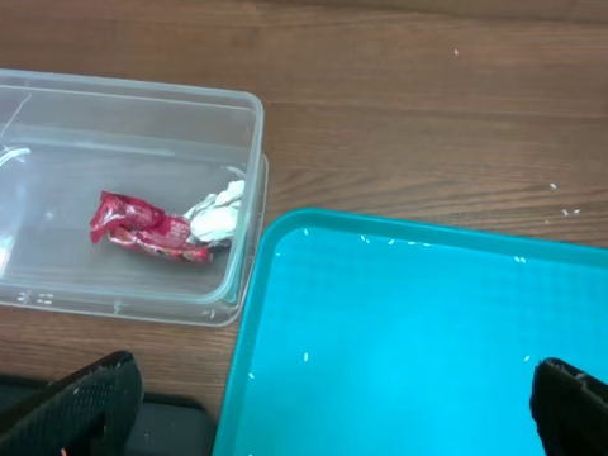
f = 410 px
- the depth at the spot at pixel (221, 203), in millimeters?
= 388
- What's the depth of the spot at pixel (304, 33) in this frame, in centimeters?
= 53.0
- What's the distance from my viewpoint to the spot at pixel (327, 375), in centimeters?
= 36.4
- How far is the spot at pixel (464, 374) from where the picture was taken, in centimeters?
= 36.0
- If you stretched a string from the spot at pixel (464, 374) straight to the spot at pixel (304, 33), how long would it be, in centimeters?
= 44.3
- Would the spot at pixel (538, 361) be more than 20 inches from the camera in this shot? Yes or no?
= No.
